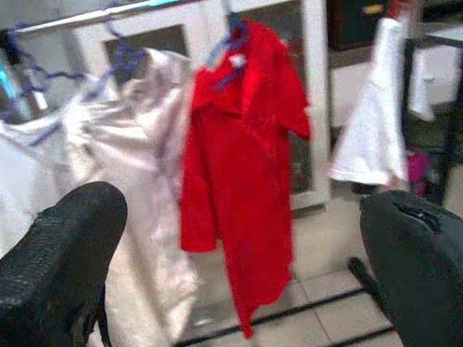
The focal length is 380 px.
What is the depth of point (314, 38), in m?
1.12
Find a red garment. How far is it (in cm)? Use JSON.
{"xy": [237, 152], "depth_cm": 66.4}
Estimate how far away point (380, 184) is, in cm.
70.8
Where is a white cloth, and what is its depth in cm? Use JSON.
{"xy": [370, 156], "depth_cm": 68.2}
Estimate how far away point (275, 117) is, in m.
0.81
